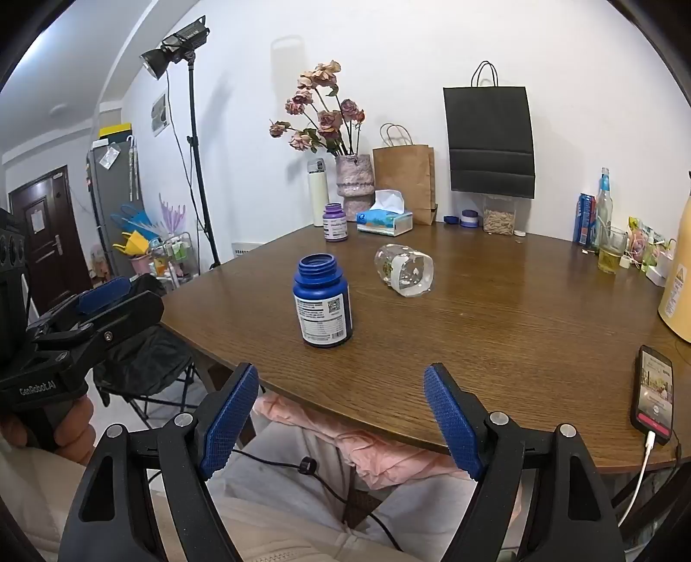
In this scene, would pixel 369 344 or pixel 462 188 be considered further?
pixel 462 188

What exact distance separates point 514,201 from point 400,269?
528 millimetres

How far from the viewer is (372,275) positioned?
0.485m

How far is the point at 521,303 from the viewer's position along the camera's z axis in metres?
0.345

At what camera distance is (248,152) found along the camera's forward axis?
1.154m

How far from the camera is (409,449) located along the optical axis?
0.286 meters

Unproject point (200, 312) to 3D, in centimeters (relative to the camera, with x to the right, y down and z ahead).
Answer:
(-24.8, 3.2, 41.9)

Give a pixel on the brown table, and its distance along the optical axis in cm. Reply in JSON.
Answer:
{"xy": [497, 329], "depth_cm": 30.0}

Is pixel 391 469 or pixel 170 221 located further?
pixel 170 221

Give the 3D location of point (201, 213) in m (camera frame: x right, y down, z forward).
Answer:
(-0.946, -0.540, 1.560)

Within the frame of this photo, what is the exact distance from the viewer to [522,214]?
69.1 centimetres

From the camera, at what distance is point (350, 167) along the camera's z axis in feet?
2.682

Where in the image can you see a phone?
[654, 394]

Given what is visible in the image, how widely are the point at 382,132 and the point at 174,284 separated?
5.667 feet

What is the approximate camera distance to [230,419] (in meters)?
0.077

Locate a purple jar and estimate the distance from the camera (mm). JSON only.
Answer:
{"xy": [335, 221], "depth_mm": 679}

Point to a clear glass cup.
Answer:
(404, 270)

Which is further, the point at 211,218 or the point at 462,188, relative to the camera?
the point at 211,218

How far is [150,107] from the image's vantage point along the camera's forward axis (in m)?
1.394

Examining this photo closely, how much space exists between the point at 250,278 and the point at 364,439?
386 millimetres

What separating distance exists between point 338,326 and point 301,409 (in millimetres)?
167
